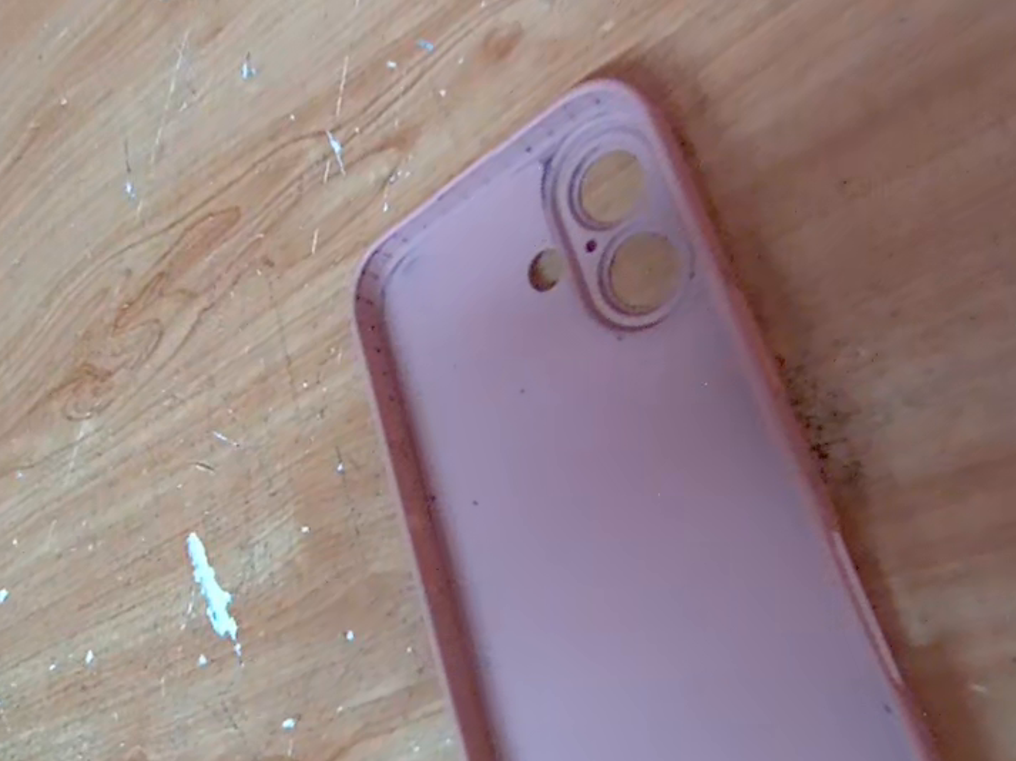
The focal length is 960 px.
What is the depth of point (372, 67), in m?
0.227
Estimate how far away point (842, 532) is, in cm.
15.0
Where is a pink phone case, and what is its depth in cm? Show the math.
Position in the image: (657, 590)
Opposite edges: (447, 681), (835, 518)
Apparent size = sqrt((835 - 447)^2 + (681 - 518)^2) = 421 px
Actual size ≈ 7.5 cm
Distance = focal length * actual size / apparent size = 960 * 7.5 / 421 = 17.1 cm
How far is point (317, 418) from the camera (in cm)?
22.2
